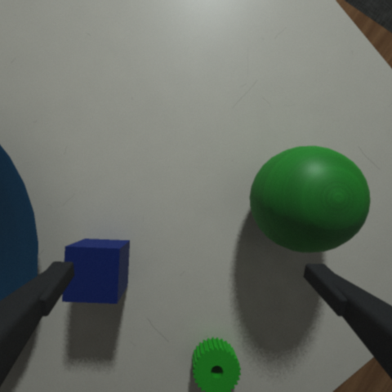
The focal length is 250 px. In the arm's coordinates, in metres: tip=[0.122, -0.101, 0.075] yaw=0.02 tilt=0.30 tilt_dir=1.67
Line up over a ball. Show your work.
Ball: pixel (309, 199)
Where the gripper would land: (184, 242)
Gap right in the picture ≈ 0.061 m
Gap up in the picture ≈ 0.033 m
Picture right, in the arm's axes = (cos(yaw), sin(yaw)) = (cos(0.02), sin(0.02)) = (1.000, 0.020)
Picture up, in the arm's axes = (-sin(yaw), cos(yaw)) = (-0.020, 1.000)
Move = gap right * picture right + gap up * picture up = 0.061 * (1.000, 0.020) + 0.033 * (-0.020, 1.000) = (0.060, 0.034) m
Target = tip + move = (0.122, -0.101) + (0.060, 0.034) = (0.182, -0.067) m
Length of the move = sqrt(0.060^2 + 0.034^2) = 0.069 m
Lined up already (within 0.02 m)? 0.069 >= 0.02, so no
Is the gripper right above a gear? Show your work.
Gear: pixel (210, 358)
Where the gripper would land: (184, 242)
Gap right in the picture ≈ 0.019 m
Gap up in the picture ≈ -0.078 m
Picture right, in the arm's axes = (cos(yaw), sin(yaw)) = (cos(0.02), sin(0.02)) = (1.000, 0.020)
Picture up, in the arm's axes = (-sin(yaw), cos(yaw)) = (-0.020, 1.000)
Move = gap right * picture right + gap up * picture up = 0.019 * (1.000, 0.020) + (-0.078) * (-0.020, 1.000) = (0.021, -0.078) m
Target = tip + move = (0.122, -0.101) + (0.021, -0.078) = (0.143, -0.179) m
Length of the move = sqrt(0.021^2 + (-0.078)^2) = 0.081 m
Lined up (within 0.02 m)? 0.081 >= 0.02, so no
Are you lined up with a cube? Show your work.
Cube: pixel (97, 270)
Where the gripper would land: (184, 242)
Gap right in the picture ≈ -0.055 m
Gap up in the picture ≈ -0.013 m
Picture right, in the arm's axes = (cos(yaw), sin(yaw)) = (cos(0.02), sin(0.02)) = (1.000, 0.020)
Picture up, in the arm's axes = (-sin(yaw), cos(yaw)) = (-0.020, 1.000)
Move = gap right * picture right + gap up * picture up = -0.055 * (1.000, 0.020) + (-0.013) * (-0.020, 1.000) = (-0.055, -0.014) m
Target = tip + move = (0.122, -0.101) + (-0.055, -0.014) = (0.067, -0.115) m
Length of the move = sqrt((-0.055)^2 + (-0.014)^2) = 0.057 m
Lined up (within 0.02 m)? 0.057 >= 0.02, so no
